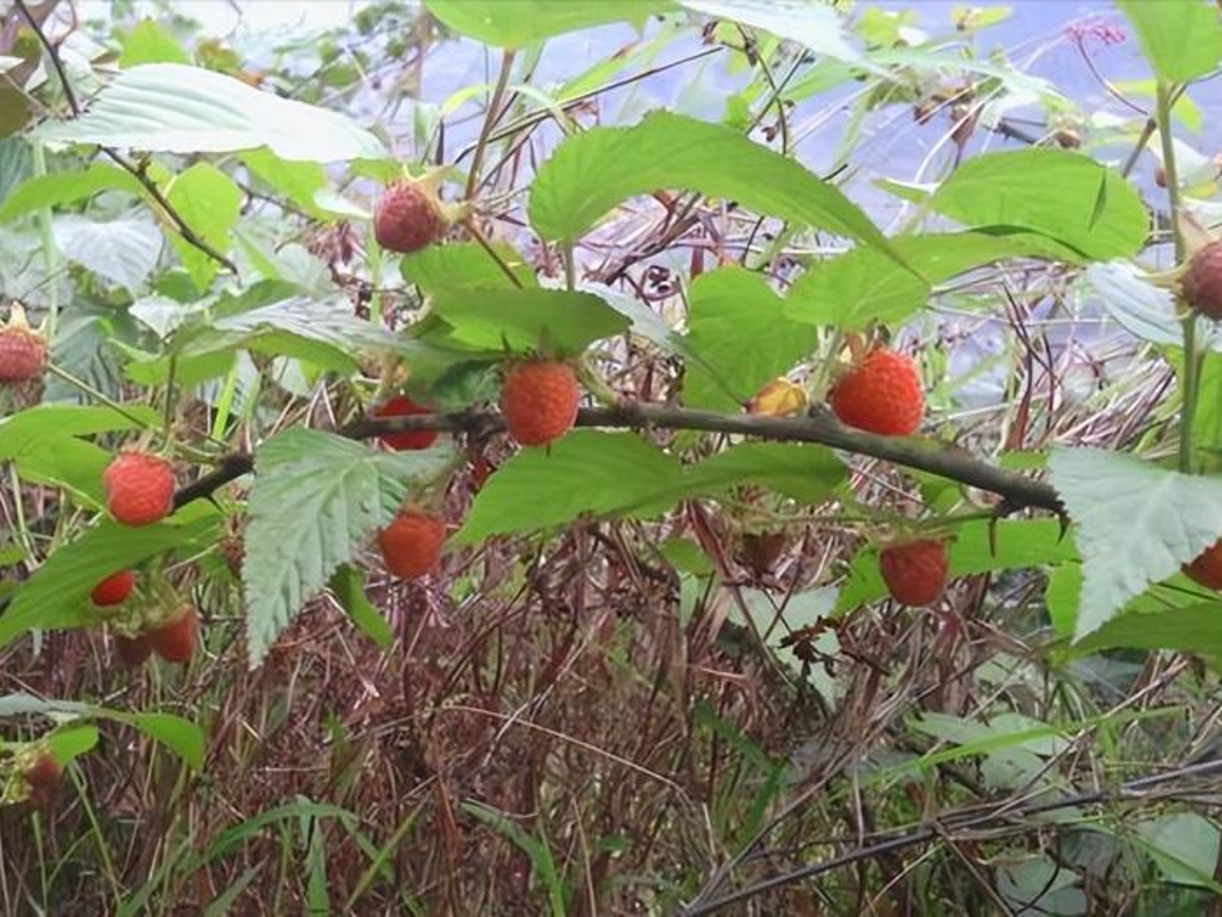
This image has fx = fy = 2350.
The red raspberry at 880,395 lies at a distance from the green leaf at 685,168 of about 0.064 metres.
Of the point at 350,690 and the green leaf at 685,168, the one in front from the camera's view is the green leaf at 685,168.
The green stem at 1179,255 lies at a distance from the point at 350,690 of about 0.288 metres.
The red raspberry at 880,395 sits 0.411 metres from the camera.
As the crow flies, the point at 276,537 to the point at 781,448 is 0.097 metres.
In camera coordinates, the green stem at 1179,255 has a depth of 0.380 metres.
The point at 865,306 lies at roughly 0.415 metres from the camera.
